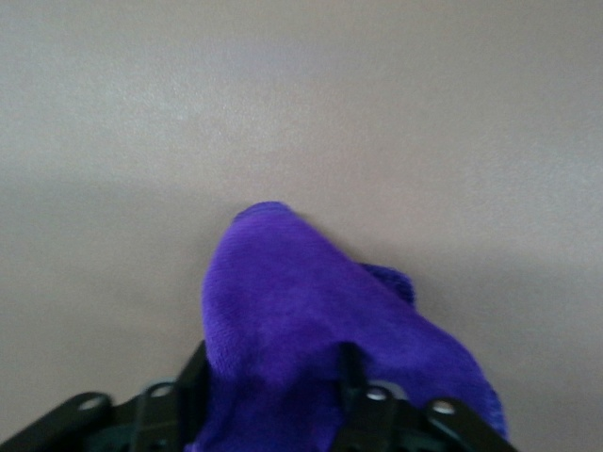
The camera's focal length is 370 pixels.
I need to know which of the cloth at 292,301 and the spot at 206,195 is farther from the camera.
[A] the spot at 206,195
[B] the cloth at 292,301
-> A
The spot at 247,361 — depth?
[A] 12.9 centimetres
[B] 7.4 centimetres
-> A
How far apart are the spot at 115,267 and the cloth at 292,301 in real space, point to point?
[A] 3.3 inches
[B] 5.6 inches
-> A
